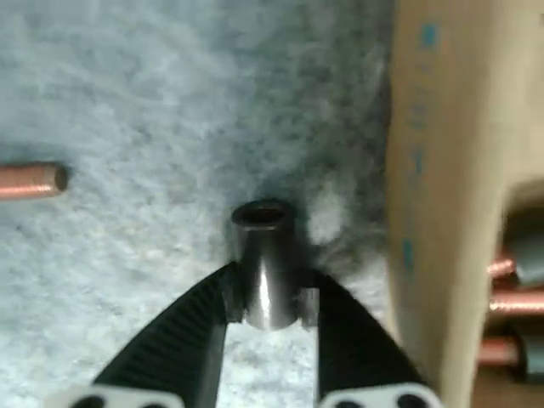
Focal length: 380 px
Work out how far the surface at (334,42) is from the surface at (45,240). approx. 102 millimetres
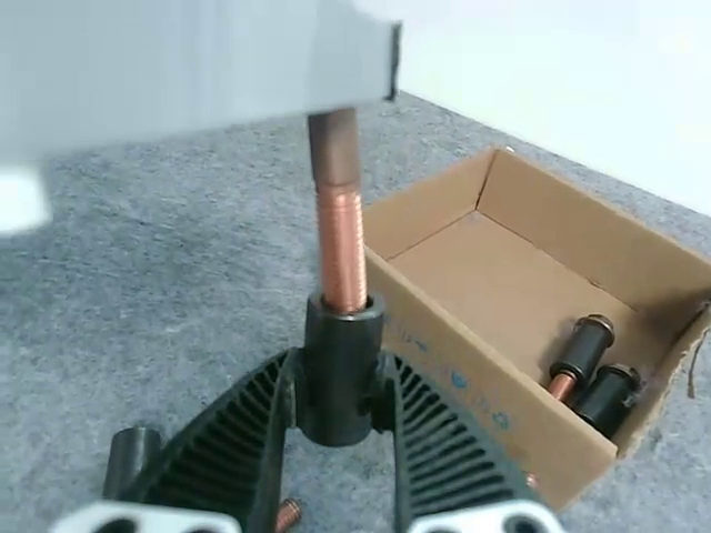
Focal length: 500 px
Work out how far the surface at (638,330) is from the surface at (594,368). approx. 61 millimetres
